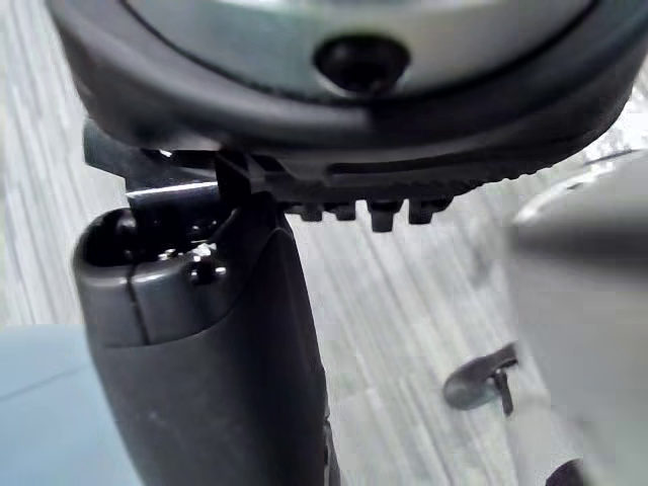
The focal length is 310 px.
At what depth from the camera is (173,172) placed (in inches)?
2.37

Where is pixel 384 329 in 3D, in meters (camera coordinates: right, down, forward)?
(0.109, 0.166, 0.613)

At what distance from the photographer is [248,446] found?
0.061m

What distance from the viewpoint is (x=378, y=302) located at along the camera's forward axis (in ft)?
2.040

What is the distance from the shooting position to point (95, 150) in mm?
62

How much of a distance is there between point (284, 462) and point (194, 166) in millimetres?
68

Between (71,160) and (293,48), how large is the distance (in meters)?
1.074

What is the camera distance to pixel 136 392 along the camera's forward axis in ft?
0.177

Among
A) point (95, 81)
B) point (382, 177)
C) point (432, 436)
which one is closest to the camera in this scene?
point (95, 81)

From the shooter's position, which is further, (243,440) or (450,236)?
(450,236)

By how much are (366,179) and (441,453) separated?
66.7 centimetres

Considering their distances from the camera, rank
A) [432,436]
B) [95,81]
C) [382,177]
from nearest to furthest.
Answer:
[95,81]
[382,177]
[432,436]

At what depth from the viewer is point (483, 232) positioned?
0.603 metres

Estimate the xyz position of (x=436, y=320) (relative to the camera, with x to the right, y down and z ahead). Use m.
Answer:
(0.208, 0.144, 0.598)

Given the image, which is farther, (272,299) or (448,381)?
(448,381)

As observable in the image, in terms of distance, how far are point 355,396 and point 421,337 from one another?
17.6cm

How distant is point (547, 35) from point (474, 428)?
2.208 feet

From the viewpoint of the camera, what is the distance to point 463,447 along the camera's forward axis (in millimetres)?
560

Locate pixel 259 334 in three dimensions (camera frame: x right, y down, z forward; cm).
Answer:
(-1.4, 1.7, 6.0)

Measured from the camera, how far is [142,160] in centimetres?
6.0

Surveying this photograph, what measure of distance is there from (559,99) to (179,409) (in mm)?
83

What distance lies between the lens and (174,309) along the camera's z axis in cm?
4.9

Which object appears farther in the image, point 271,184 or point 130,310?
point 271,184
